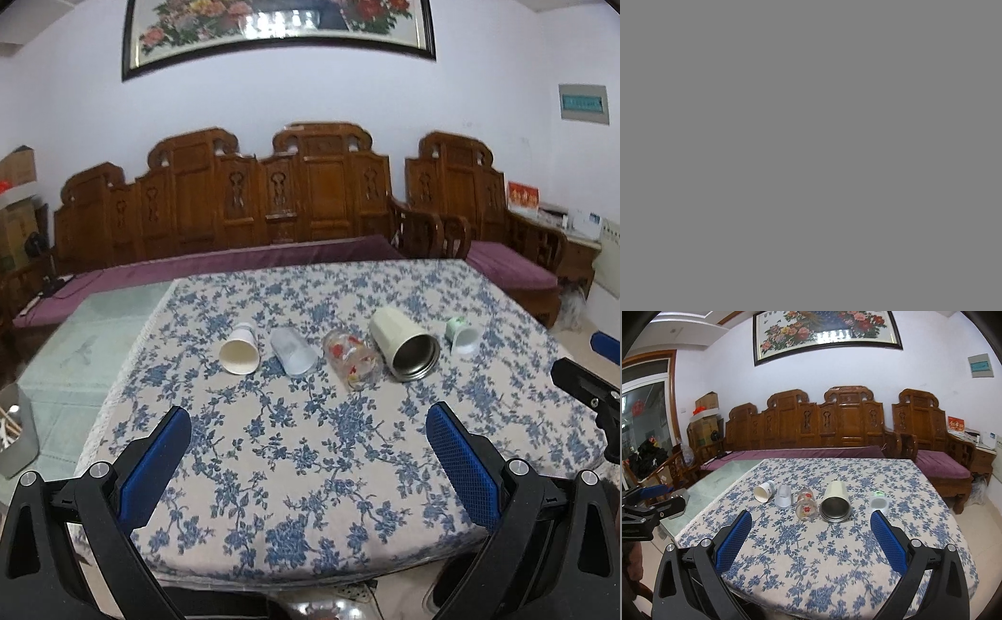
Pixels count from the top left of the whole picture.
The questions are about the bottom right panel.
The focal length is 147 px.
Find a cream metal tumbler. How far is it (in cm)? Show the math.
Location: (836, 501)
Endpoints: (819, 506), (848, 498)
Size in pixels = √((848 − 819)² + (506 − 498)²) = 30 px
Actual size ≈ 8.6 cm
Distance = focal length × actual size / size in pixels = 147 × 8.6 / 30 = 42.1 cm
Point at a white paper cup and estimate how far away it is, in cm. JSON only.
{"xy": [764, 492], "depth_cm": 52.5}
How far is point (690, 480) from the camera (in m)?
1.48
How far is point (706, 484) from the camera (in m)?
0.75
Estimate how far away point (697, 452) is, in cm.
148.4
